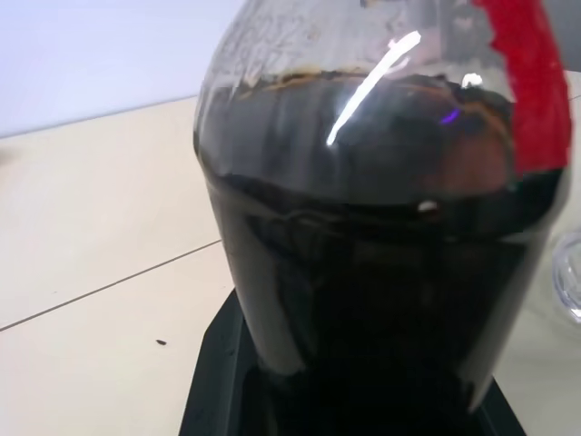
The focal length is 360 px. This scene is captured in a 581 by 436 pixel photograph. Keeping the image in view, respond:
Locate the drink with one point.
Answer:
[364, 272]

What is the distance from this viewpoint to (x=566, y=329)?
0.675 feet

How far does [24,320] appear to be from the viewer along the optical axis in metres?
0.20

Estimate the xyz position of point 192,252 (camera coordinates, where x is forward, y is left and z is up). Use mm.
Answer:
(244, 66, -20)

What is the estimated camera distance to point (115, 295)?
0.705 ft

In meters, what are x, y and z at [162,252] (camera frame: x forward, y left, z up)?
(0.243, 0.086, -0.020)

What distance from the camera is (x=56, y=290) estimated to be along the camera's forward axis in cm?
21.9

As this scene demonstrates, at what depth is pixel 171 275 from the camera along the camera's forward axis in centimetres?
22.8

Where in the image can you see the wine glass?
(566,282)

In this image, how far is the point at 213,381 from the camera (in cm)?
6.1

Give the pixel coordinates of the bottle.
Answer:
(380, 209)

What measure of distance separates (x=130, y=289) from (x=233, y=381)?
182mm

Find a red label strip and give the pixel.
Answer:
[516, 82]

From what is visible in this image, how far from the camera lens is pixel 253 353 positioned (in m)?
0.06

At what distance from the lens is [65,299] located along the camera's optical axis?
8.41 inches

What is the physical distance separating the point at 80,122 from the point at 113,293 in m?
0.39
